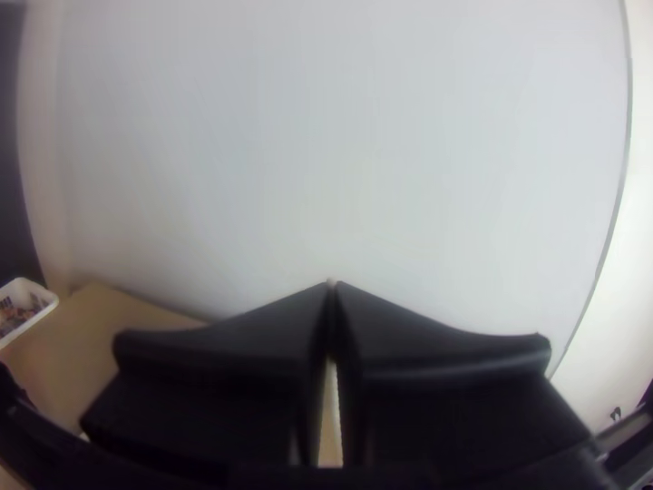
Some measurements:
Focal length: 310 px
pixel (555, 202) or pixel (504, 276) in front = Pixel (555, 202).
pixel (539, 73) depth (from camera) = 18.2 inches.
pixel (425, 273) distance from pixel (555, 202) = 13.7 inches.
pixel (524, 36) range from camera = 17.2 inches.
